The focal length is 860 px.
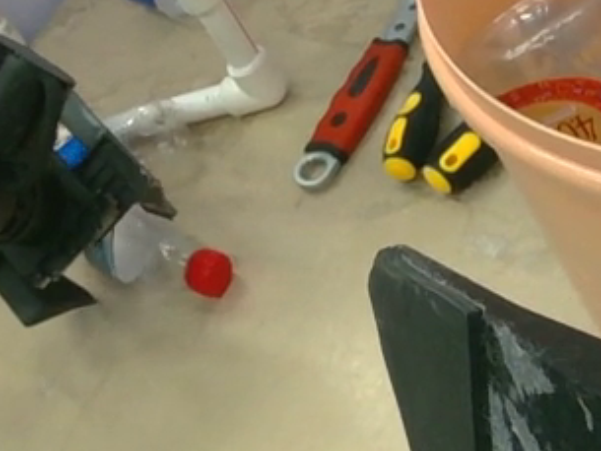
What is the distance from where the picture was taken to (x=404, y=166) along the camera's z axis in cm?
56.9

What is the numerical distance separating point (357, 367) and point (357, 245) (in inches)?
3.49

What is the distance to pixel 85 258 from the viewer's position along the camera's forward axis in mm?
682

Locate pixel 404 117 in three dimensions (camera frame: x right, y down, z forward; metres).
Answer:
(0.066, -0.072, 0.584)

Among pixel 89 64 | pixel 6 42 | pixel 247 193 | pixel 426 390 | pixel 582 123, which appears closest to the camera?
pixel 426 390

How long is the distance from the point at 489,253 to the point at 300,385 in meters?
0.135

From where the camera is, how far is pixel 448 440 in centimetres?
12.0

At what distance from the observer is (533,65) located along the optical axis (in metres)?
0.283

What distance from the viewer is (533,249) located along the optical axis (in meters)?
0.522

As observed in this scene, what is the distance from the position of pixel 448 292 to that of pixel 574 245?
189mm

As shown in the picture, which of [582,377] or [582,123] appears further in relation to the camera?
[582,123]

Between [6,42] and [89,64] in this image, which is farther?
[89,64]

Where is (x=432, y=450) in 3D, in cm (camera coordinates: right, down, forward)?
(1.7, 3.0, 12.6)

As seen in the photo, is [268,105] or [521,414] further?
[268,105]

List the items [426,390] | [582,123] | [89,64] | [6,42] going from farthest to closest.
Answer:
1. [89,64]
2. [6,42]
3. [582,123]
4. [426,390]

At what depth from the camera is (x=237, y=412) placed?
540 millimetres

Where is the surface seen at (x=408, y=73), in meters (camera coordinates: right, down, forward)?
(0.077, -0.113, 0.652)

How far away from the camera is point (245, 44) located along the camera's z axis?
64.4 cm

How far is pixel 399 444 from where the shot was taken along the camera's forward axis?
1.593ft

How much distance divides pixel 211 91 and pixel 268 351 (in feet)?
0.786

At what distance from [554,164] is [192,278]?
37.3cm

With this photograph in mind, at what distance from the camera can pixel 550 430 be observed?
3.65 inches

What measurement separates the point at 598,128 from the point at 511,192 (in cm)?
26.8
